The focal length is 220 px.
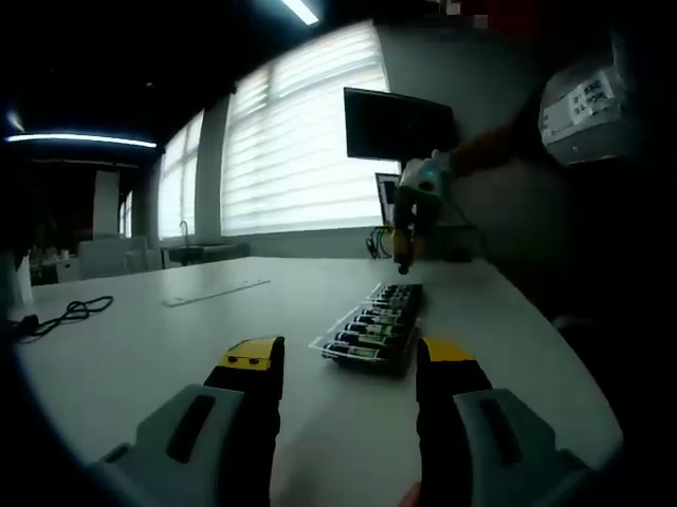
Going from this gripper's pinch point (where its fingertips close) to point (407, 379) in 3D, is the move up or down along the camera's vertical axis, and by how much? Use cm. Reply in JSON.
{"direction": "down", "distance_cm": 5.9}

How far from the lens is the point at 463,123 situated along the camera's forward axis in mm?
1060

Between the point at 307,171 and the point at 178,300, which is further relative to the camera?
the point at 307,171

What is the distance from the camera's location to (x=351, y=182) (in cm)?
147.3

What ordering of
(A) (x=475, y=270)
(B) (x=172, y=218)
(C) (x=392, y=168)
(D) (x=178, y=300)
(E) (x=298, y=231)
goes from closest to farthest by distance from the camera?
(D) (x=178, y=300)
(A) (x=475, y=270)
(C) (x=392, y=168)
(E) (x=298, y=231)
(B) (x=172, y=218)

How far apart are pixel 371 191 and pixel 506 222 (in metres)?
0.860

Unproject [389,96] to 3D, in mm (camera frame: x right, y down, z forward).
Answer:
(255, -863, 1030)

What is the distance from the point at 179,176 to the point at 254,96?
5.973ft

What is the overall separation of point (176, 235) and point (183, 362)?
338.4 cm

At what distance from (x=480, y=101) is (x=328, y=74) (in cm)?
124.5

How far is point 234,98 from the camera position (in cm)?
201.9

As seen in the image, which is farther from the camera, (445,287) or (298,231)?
(298,231)

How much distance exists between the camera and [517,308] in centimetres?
24.9

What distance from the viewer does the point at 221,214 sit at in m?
2.074

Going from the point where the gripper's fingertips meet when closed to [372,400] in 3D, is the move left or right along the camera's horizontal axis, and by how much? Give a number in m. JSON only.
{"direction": "right", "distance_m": 0.024}

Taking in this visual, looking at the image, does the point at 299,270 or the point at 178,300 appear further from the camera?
the point at 299,270

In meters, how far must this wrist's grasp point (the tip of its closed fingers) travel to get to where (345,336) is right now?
0.092

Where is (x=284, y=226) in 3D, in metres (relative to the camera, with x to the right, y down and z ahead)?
(-0.479, -0.182, 1.725)

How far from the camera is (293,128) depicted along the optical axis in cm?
164.9

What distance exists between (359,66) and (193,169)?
2.461m

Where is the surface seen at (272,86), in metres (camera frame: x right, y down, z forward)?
(-0.734, -1.664, 1.743)

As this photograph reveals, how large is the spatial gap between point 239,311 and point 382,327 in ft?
0.969

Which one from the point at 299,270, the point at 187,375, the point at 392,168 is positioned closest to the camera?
the point at 187,375

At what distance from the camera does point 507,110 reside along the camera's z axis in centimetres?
90.9

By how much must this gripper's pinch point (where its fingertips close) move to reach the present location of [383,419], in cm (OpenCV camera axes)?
(2.8, 6.3, -0.9)

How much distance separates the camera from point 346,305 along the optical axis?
387mm

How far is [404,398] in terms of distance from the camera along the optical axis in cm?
13.4
